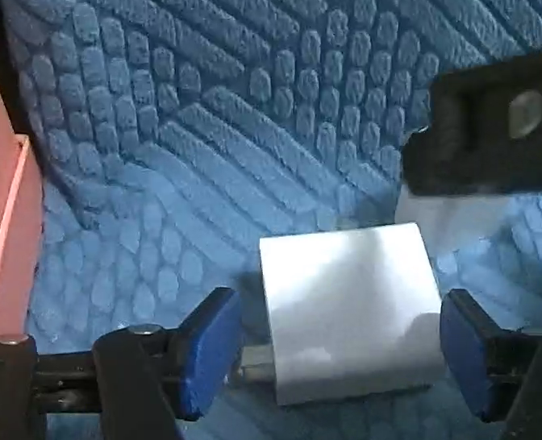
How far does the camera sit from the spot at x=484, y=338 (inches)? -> 4.2 inches.
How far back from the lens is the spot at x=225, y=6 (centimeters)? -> 19.1 centimeters.
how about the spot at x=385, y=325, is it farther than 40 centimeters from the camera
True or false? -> False.
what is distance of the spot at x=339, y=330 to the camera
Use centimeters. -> 17.9 centimeters.
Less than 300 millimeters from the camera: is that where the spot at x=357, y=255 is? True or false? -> True.
